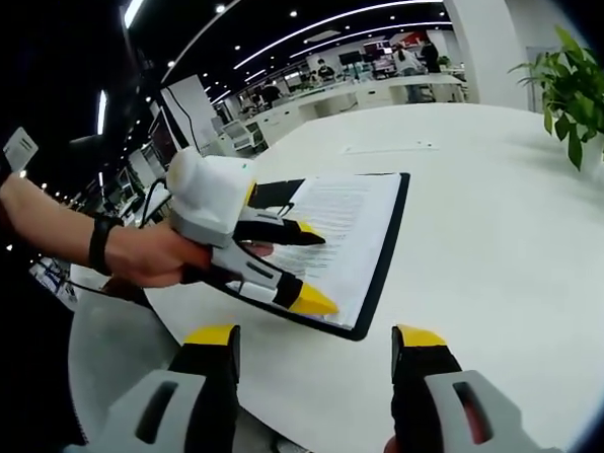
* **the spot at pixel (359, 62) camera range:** 4107 millimeters
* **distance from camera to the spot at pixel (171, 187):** 149 millimeters
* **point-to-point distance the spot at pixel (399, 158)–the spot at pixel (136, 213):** 932 millimeters
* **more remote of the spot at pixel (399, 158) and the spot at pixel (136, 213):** The spot at pixel (136, 213)
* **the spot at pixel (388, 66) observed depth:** 3554 millimeters
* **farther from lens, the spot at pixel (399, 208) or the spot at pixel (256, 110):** The spot at pixel (256, 110)
